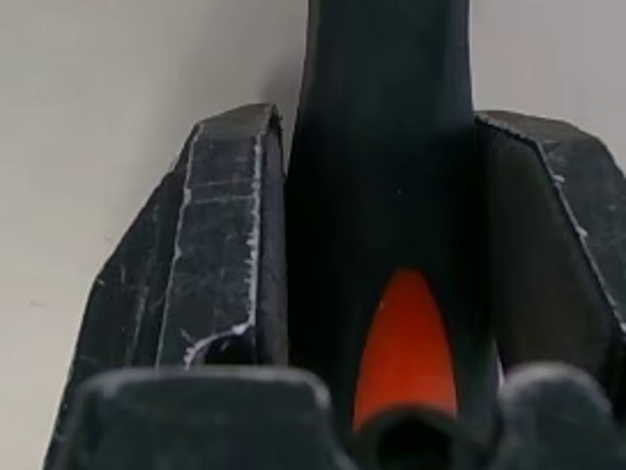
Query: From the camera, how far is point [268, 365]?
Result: 6.5 centimetres
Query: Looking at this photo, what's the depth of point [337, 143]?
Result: 9.5 centimetres
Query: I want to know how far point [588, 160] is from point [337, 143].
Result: 2.6 centimetres
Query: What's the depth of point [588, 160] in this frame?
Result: 8.0 centimetres
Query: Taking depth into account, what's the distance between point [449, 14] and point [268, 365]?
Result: 4.6 centimetres
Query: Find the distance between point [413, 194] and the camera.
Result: 9.3 centimetres
